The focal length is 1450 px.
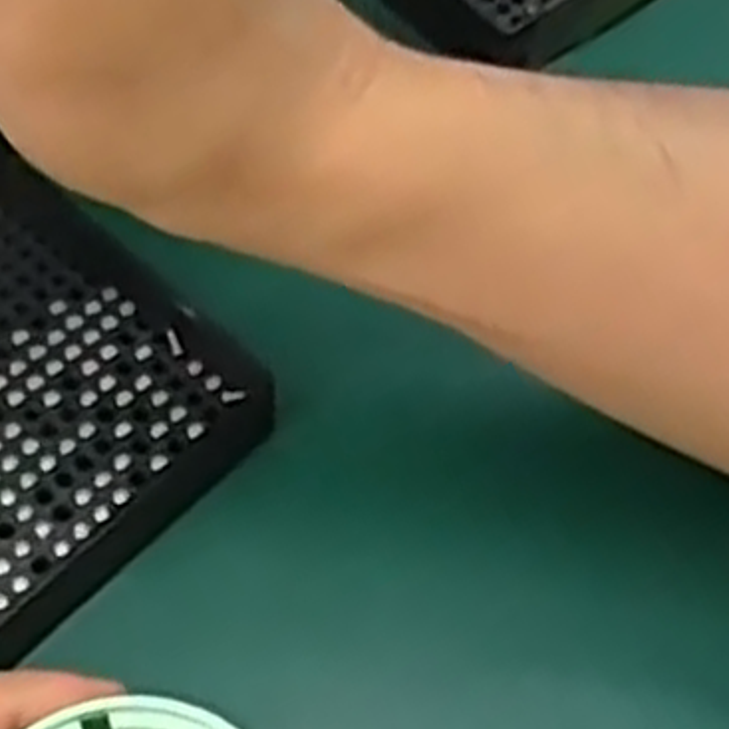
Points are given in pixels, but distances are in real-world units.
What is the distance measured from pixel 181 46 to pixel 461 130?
0.056 metres

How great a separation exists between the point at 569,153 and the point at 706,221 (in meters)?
0.028

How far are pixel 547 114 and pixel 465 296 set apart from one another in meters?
0.040

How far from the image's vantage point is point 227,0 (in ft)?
0.736

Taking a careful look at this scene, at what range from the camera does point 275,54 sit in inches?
9.24

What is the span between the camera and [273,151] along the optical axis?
0.799ft

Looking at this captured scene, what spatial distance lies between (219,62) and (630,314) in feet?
0.318

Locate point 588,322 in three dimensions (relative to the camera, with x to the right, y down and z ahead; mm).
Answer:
(43, -8, 281)

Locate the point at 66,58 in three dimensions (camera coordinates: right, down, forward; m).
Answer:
(-0.044, -0.045, 0.214)

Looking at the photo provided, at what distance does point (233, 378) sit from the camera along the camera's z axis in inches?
13.48

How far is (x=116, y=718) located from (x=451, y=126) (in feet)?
0.399

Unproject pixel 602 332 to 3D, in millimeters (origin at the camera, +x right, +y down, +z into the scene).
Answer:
(46, -6, 283)

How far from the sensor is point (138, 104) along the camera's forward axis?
0.224m

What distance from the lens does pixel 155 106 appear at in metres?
0.225

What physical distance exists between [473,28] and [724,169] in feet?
0.514

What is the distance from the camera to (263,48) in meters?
0.232

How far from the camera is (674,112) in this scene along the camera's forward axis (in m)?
0.270

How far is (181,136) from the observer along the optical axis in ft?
0.759
